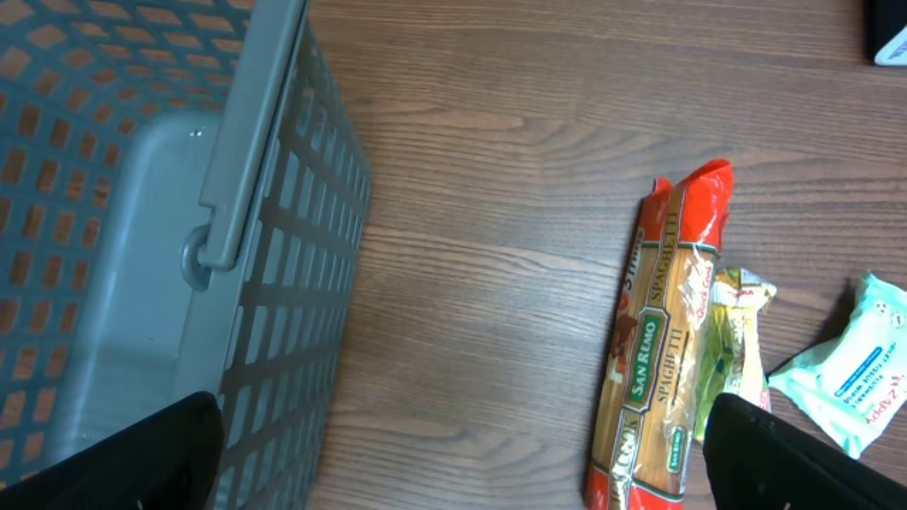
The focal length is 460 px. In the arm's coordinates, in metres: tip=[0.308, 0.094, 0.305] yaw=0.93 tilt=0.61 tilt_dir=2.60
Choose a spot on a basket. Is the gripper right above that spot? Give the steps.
Basket: pixel (184, 167)
Going straight down, the gripper lands at: (478, 347)
Gap right in the image ≈ -0.276 m
Gap up in the image ≈ 0.163 m
Image right, in the arm's axes = (cos(yaw), sin(yaw)) = (cos(0.93), sin(0.93)) = (0.598, 0.802)
Image up, in the arm's axes = (-sin(yaw), cos(yaw)) = (-0.802, 0.598)
Move = gap right * image right + gap up * image up = -0.276 * (0.598, 0.802) + 0.163 * (-0.802, 0.598) = (-0.296, -0.124) m
Target = tip + move = (0.308, 0.094) + (-0.296, -0.124) = (0.012, -0.030) m
Length of the move = sqrt((-0.296)^2 + (-0.124)^2) = 0.321 m
Lined up (within 0.02 m)? 0.321 >= 0.02, so no
